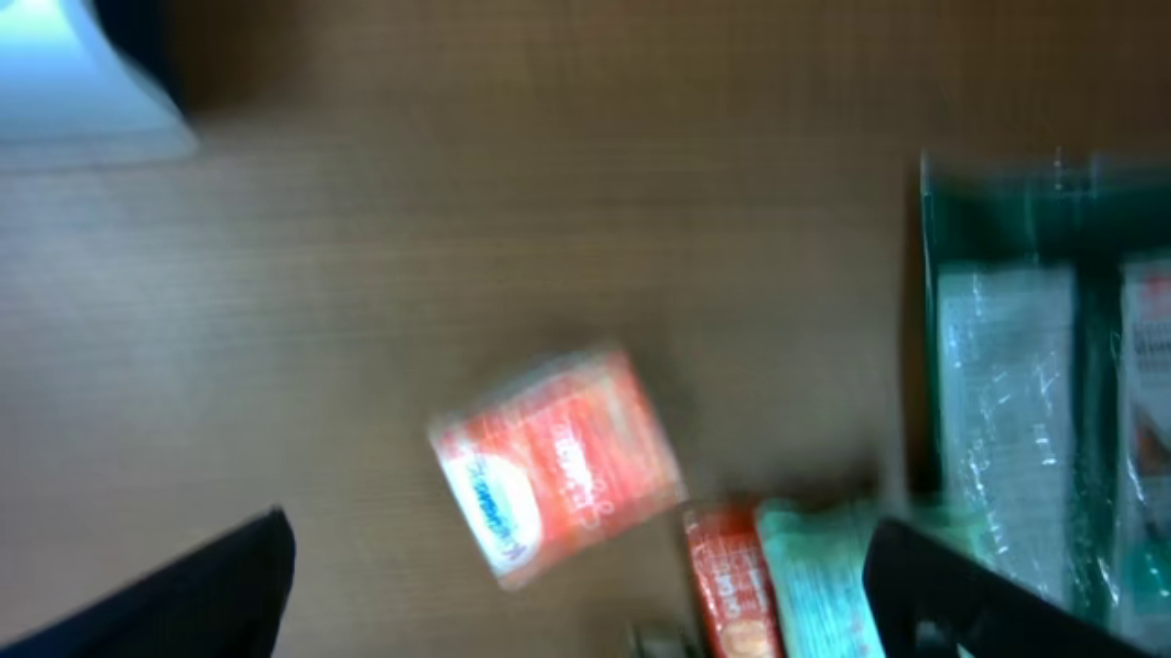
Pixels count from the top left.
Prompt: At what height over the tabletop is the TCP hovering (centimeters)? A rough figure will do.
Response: Roughly 13 centimeters

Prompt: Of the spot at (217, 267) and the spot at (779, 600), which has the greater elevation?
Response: The spot at (779, 600)

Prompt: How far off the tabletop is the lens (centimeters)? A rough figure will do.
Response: Roughly 22 centimeters

